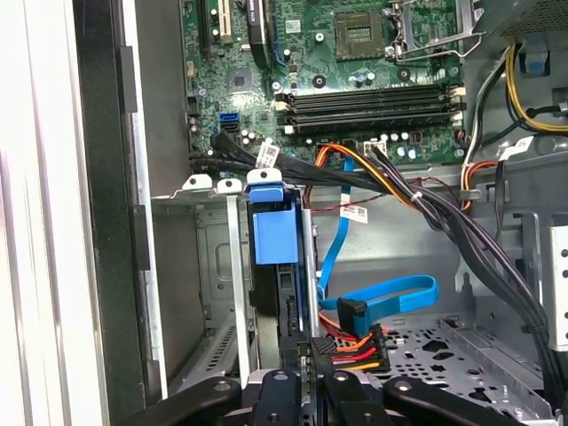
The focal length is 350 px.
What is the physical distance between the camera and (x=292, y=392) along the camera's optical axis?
0.102 m

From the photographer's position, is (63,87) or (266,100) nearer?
(266,100)

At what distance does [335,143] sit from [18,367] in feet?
1.262

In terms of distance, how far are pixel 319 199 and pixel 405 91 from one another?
0.120m

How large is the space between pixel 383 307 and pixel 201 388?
4.70 inches

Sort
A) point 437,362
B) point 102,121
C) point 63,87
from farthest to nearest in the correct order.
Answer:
point 63,87
point 437,362
point 102,121

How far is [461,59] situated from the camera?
1.040 ft

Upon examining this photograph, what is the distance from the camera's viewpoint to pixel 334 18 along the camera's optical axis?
1.027ft

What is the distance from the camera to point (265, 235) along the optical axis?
0.585 feet

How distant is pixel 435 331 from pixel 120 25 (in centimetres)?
32.9

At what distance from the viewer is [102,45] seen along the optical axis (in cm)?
16.3

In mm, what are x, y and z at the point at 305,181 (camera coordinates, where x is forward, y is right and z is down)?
(261, 17, -27)

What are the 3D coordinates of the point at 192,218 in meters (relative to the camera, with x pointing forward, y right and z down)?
(0.323, -0.083, 0.001)

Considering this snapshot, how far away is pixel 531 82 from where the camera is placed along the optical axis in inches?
12.50

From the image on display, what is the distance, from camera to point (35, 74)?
0.346 metres

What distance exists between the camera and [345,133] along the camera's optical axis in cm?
31.0

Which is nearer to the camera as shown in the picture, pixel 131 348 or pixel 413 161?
pixel 131 348
